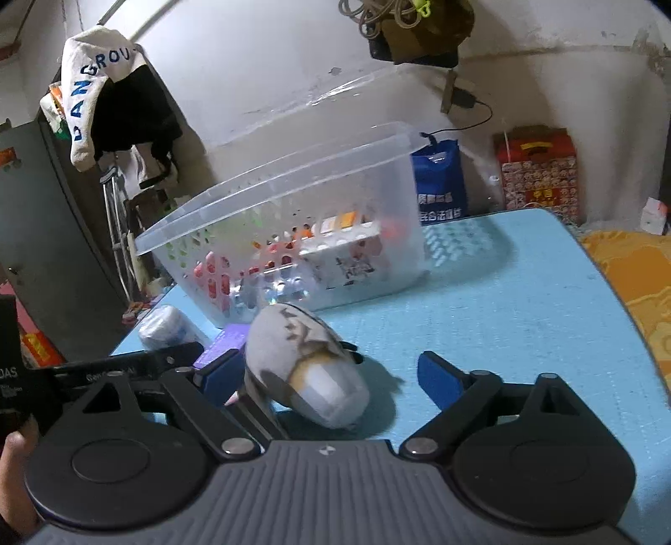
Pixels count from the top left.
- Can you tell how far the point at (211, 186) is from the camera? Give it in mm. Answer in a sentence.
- Measured from the camera, the point at (211, 186) is 1193mm away.
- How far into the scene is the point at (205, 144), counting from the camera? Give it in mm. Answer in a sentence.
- From the viewpoint of this photo, the point at (205, 144) is 1090mm away.
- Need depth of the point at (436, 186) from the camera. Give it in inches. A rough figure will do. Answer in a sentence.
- The distance from the camera to the point at (436, 186) is 30in.
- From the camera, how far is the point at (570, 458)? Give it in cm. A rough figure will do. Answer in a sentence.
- Measured from the camera, the point at (570, 458) is 4cm away.
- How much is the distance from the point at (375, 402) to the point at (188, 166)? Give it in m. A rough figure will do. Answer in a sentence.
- Measured in 3D, the distance from the point at (375, 402) to the point at (188, 166) is 1.31m.
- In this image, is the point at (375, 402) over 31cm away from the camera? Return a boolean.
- false
